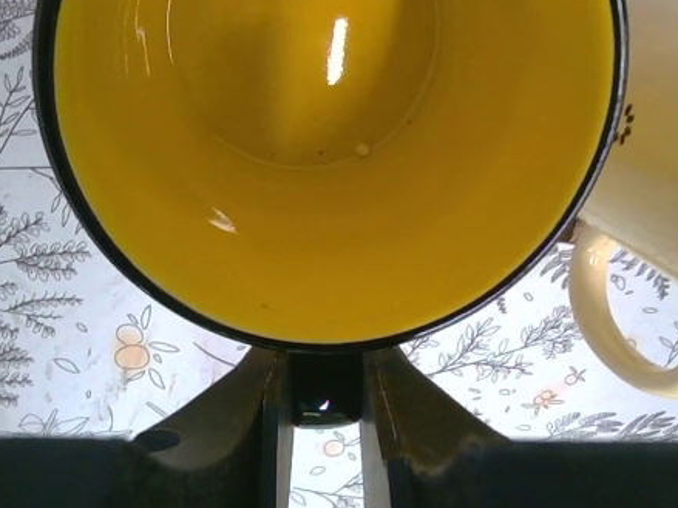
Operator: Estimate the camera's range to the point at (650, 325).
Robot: 26 cm.
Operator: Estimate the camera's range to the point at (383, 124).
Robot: 15 cm.
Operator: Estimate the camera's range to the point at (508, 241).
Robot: 11 cm.
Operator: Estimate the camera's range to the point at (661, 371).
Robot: 16 cm.
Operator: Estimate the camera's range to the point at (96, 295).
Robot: 22 cm.
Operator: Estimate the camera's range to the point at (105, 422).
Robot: 24 cm.
